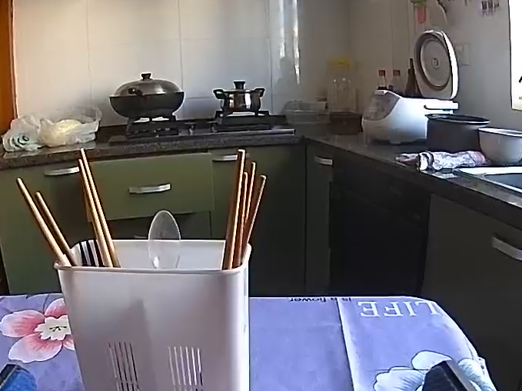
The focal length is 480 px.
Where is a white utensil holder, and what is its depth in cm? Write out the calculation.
Location: (161, 342)
Edges: (73, 338), (249, 339)
Size in pixels = √((249 − 73)² + (339 − 338)²) = 176 px
Actual size ≈ 13.6 cm
Distance = focal length × actual size ÷ size in pixels = 480 × 13.6 ÷ 176 = 37.1 cm
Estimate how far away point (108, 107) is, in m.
2.177
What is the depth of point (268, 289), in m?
2.011
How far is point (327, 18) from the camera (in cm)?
224.7
